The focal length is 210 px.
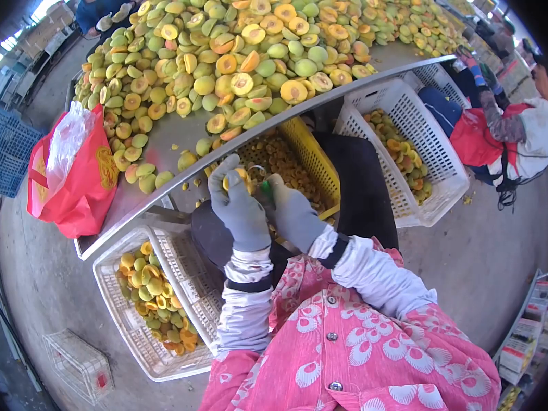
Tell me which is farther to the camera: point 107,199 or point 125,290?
point 125,290

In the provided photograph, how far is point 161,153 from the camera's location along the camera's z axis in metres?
0.534

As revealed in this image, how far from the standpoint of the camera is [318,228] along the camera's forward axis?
13.25 inches

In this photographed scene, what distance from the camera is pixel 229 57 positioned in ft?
1.493

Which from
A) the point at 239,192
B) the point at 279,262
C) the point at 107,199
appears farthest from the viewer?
the point at 107,199

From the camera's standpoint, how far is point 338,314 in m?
0.273

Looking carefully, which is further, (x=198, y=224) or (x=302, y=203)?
(x=198, y=224)

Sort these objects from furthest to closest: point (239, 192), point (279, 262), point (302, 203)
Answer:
1. point (279, 262)
2. point (302, 203)
3. point (239, 192)

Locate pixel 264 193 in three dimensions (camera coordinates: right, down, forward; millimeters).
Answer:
(-16, -21, 359)

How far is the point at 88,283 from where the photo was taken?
90.1 cm

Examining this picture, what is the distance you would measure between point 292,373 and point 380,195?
1.412 feet

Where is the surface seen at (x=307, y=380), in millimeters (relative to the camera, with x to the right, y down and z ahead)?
(39, 183, 163)

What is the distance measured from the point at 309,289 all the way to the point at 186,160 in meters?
0.415

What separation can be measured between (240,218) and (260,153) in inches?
26.55

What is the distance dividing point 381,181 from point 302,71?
0.360 metres

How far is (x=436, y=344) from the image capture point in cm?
14.4

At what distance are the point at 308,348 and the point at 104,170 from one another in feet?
1.860

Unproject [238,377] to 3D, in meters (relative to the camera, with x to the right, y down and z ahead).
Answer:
(-0.046, 0.239, 0.220)

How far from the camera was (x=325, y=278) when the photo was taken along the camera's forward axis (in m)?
0.415

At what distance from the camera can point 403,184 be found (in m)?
0.586

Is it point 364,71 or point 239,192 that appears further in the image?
point 364,71

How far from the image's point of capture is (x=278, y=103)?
500 mm

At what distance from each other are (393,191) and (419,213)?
0.146 metres
